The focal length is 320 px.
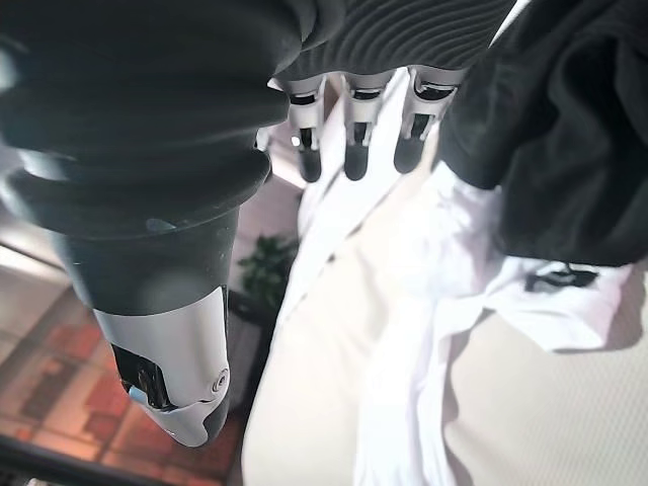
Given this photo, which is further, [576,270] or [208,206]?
[576,270]

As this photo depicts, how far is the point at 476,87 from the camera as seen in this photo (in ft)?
0.77

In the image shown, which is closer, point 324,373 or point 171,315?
point 171,315

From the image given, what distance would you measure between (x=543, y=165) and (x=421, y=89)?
14.1cm

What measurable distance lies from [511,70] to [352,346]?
34.0 cm

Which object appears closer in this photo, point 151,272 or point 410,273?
point 151,272

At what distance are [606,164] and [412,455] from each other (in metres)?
0.28

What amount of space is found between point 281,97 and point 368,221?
1.605 ft

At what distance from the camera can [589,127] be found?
0.604ft

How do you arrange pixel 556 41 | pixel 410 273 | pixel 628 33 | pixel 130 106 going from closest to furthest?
pixel 130 106 → pixel 628 33 → pixel 556 41 → pixel 410 273

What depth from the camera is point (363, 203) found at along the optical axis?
1.960 feet

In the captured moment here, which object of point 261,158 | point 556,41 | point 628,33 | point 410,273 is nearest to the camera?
point 261,158

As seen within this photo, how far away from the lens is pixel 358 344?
41.7 cm

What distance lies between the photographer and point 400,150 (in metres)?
0.16

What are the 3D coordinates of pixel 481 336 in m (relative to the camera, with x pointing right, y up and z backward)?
(0.142, -0.065, -0.262)

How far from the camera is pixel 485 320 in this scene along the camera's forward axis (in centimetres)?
26.2

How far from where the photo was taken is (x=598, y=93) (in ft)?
0.58

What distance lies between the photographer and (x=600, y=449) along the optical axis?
0.19m

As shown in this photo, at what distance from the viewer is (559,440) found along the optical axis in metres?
0.21

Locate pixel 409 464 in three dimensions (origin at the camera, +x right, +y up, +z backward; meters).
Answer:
(0.096, -0.199, -0.304)

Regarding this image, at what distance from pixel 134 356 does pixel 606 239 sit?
24.9 centimetres

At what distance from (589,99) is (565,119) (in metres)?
0.01

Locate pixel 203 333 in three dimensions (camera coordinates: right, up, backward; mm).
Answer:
(-23, -17, -69)
